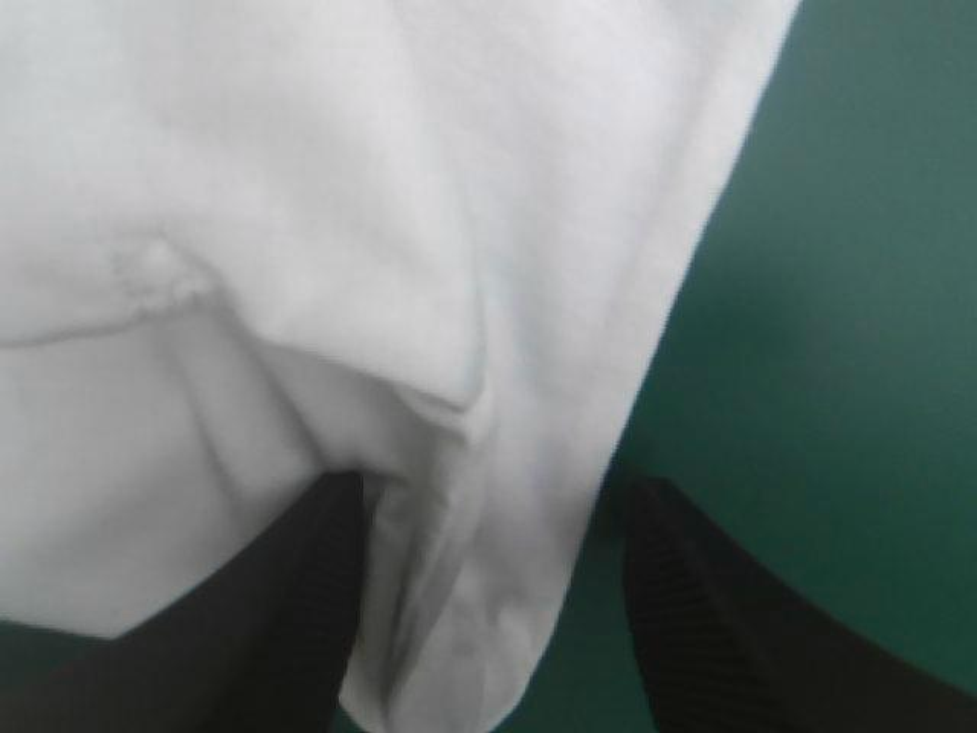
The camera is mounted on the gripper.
How far off is the T-shirt seen at (382, 229) from the fingertips in each gripper direction, in centimeters? Round it. Use a full sentence.
Answer: The arm brings its fingertips to the T-shirt seen at (382, 229) by translating the gripper 2 cm left, 5 cm up and 0 cm back.
